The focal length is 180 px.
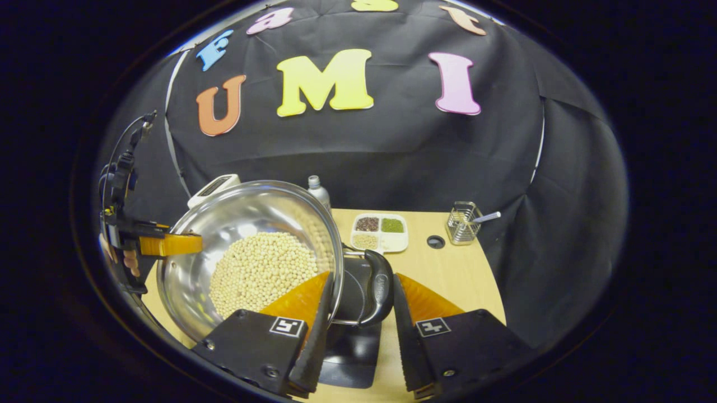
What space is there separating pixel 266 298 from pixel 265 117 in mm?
708

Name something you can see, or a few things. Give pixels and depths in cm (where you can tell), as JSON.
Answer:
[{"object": "black induction cooktop", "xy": [353, 342]}, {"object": "wire holder", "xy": [465, 224]}, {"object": "pot", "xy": [246, 215], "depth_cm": 21.0}]

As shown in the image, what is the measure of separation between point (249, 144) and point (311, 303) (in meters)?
0.784

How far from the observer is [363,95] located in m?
0.512

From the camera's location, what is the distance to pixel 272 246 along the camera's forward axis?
19.9 cm

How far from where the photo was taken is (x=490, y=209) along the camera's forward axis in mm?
673

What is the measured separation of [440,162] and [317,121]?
0.481 m

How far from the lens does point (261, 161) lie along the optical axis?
0.676m

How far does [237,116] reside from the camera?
54.0 cm

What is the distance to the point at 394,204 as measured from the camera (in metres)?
0.745

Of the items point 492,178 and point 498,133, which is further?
point 492,178

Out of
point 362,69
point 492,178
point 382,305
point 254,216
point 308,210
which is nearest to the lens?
point 382,305

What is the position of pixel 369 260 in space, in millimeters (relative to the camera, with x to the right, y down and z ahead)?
(8, 53, 147)

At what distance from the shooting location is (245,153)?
652mm

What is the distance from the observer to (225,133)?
0.585 metres

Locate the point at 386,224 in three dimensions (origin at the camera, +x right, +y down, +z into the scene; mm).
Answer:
(79, 65, 545)

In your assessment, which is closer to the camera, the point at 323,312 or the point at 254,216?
the point at 323,312

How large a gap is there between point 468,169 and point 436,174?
0.136 metres
